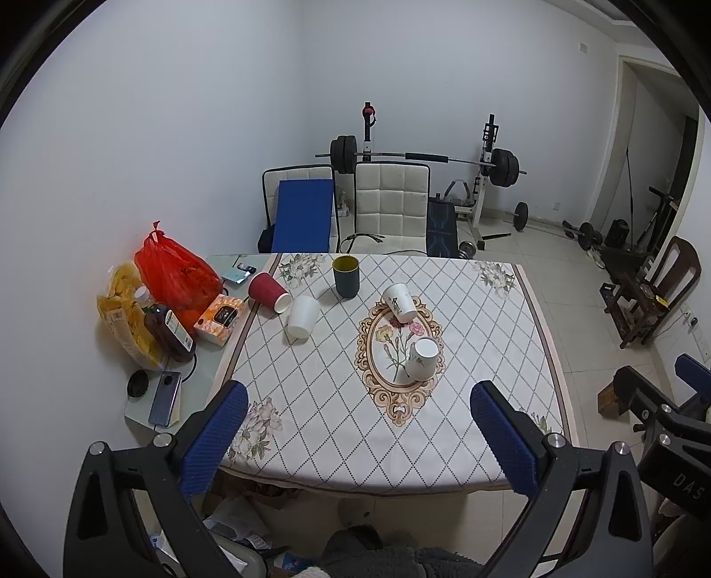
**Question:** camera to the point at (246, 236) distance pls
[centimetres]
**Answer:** 125.1 centimetres

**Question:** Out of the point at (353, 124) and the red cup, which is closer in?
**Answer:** the red cup

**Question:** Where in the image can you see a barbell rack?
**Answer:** (422, 156)

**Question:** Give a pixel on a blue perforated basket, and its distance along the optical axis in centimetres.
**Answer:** can't see any blue perforated basket

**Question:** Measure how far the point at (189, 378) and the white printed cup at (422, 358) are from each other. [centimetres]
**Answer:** 57.9 centimetres

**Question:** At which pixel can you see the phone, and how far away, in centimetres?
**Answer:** (165, 398), 52.5 centimetres

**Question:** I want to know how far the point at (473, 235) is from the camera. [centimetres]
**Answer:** 221.7 centimetres

